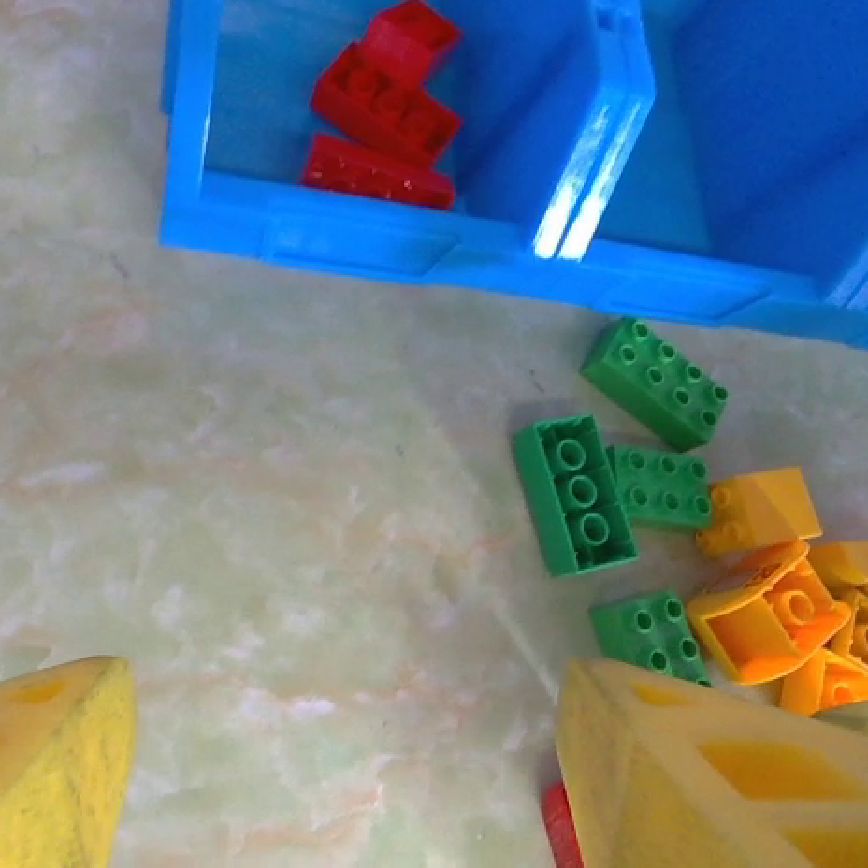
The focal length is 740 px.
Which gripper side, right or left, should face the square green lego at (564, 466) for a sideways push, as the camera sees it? Right.
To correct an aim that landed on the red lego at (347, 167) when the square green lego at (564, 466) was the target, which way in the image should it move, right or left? Right.
